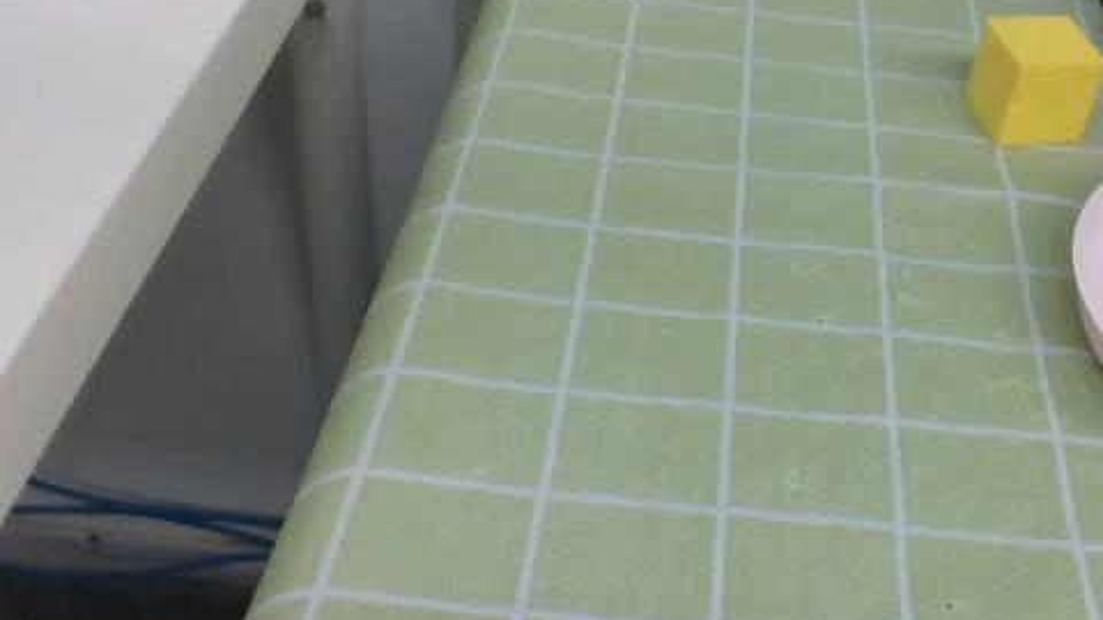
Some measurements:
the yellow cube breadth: 0.053 m
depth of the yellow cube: 0.525 m
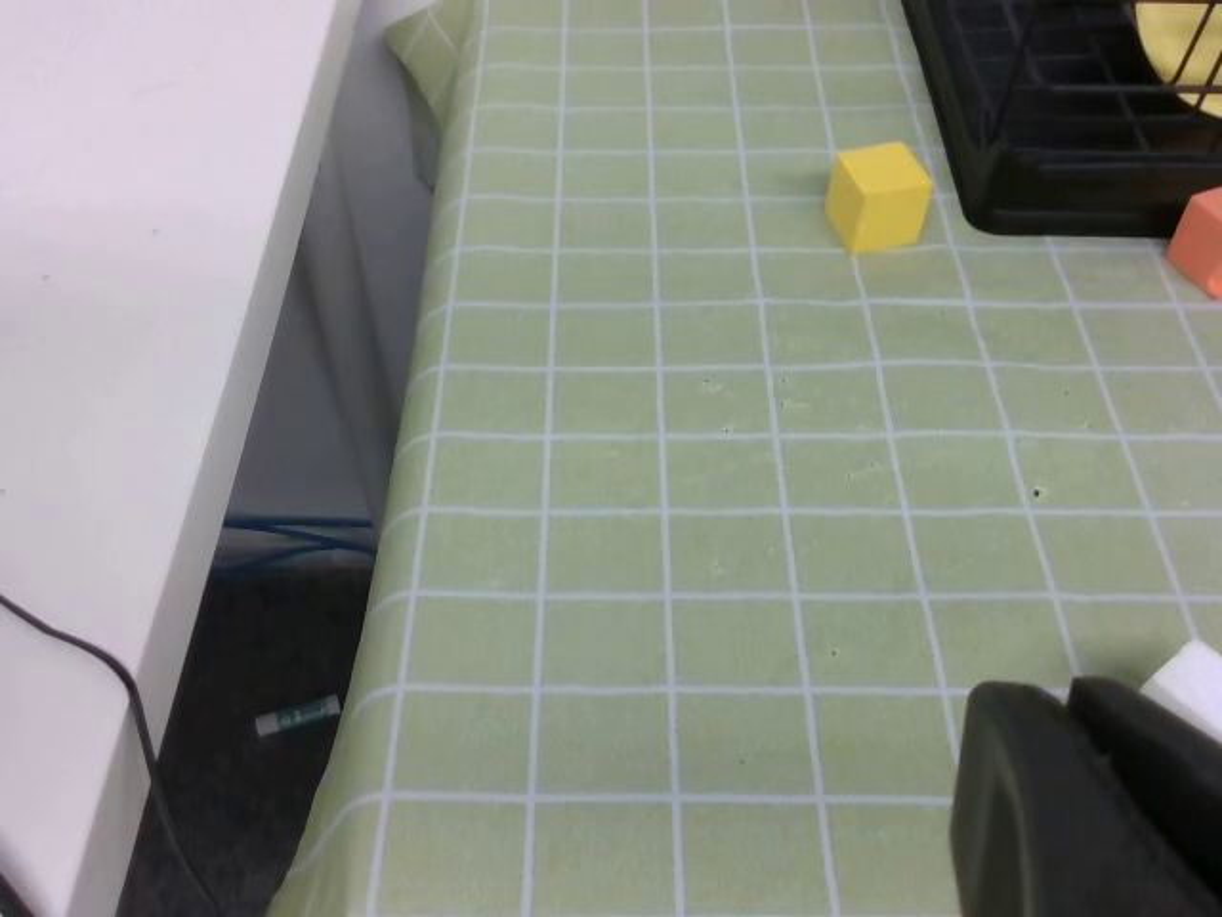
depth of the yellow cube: 0.558 m
